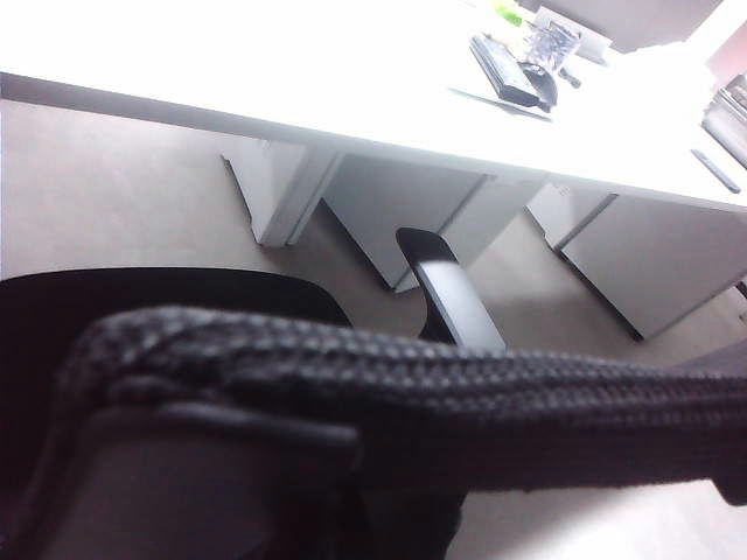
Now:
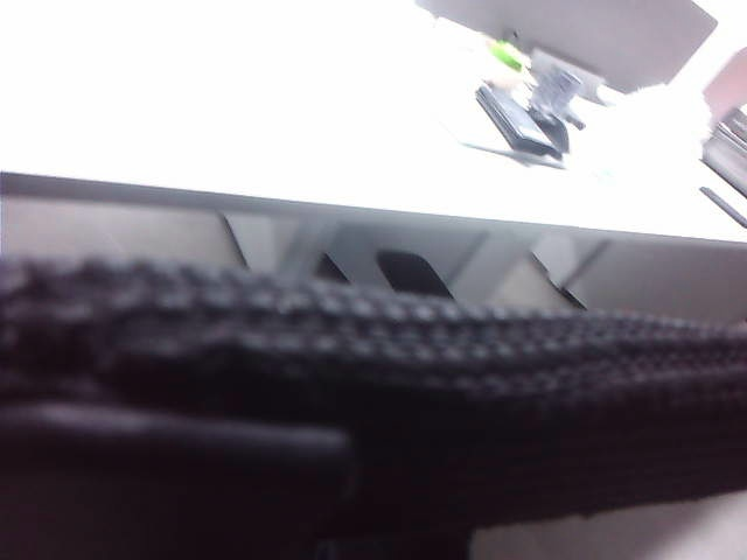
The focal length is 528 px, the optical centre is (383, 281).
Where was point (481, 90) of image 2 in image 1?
[474, 39]
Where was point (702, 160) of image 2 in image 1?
[701, 125]
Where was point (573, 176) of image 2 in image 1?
[560, 129]
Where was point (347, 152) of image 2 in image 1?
[334, 87]
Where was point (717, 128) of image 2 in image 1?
[718, 94]
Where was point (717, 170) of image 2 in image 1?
[714, 135]
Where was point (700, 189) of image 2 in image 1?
[691, 151]
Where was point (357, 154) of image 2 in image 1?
[344, 90]
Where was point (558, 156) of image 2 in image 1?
[545, 108]
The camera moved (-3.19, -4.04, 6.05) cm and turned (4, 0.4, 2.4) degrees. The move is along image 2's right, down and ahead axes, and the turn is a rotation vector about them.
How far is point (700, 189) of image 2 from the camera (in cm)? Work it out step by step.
In image 1: (691, 151)
Lens distortion: small
With the camera's turn undone = (691, 151) rotated by (-4, -0.4, -2.4) degrees = (677, 178)
Parallax in x = 677 - 700 = -23 px
Pixels from centre = 677 - 383 = 294 px
Depth = (focal length * move right - pixels from centre * move ahead) / parallax = (528 * (-3.19) - 294 * 6.05) / (-23) = (-1684.32 - 1778.7) / (-23) = -3463.02 / (-23) = 150.6 cm
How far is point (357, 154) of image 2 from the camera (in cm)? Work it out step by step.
In image 1: (344, 90)
Lens distortion: small
With the camera's turn undone = (344, 90) rotated by (-4, -0.4, -2.4) degrees = (334, 132)
Parallax in x = 334 - 357 = -23 px
Pixels from centre = 334 - 383 = -49 px
Depth = (focal length * move right - pixels from centre * move ahead) / parallax = (528 * (-3.19) - (-49) * 6.05) / (-23) = (-1684.32 - (-296.45)) / (-23) = -1387.87 / (-23) = 60.3 cm
